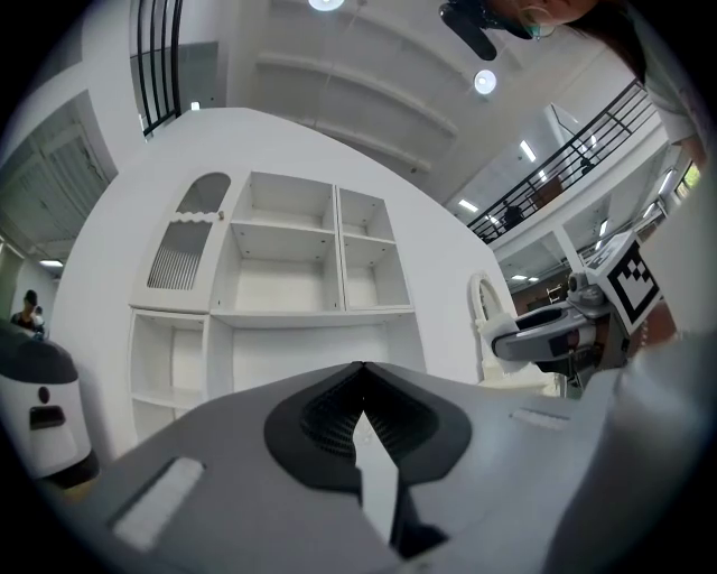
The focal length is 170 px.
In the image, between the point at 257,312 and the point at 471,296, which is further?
the point at 471,296

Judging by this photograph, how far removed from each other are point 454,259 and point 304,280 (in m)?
1.24

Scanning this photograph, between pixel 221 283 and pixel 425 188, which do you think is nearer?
pixel 221 283

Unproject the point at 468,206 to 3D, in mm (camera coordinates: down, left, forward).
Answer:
(-2588, -3664, 4837)

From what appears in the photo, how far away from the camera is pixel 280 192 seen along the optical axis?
2.366 feet

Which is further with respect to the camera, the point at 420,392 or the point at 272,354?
the point at 272,354

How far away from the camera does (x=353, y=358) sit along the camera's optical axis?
71.2 centimetres

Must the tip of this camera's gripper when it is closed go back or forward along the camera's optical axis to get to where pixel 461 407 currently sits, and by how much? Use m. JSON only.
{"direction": "back", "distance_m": 0.062}

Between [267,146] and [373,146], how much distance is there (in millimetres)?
3967

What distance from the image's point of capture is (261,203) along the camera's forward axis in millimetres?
753

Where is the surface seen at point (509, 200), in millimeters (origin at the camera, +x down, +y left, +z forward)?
(-2063, -3681, 3108)

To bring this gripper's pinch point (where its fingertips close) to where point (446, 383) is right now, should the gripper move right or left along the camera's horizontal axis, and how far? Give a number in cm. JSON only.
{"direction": "right", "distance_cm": 3.1}

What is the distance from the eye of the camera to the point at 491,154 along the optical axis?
304.7 centimetres

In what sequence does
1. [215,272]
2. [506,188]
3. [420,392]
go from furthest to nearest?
[506,188] → [215,272] → [420,392]

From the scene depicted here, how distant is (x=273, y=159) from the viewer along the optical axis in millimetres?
961

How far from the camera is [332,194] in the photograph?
28.60 inches

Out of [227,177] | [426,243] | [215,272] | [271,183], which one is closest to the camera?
[215,272]

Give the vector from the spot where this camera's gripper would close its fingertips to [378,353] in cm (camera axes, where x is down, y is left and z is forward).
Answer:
(28.0, -7.7, 65.3)

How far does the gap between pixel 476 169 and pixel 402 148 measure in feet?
6.99

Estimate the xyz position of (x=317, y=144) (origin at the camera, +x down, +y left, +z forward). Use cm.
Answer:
(-126.8, 38.6, 125.3)

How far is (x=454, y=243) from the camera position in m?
1.46

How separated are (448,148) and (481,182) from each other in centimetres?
139.6

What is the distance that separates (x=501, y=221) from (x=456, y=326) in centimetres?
414.7

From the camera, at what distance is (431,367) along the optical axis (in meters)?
0.83

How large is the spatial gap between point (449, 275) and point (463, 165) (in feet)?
15.50

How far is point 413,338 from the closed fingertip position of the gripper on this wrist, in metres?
0.58

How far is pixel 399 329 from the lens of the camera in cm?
71.7
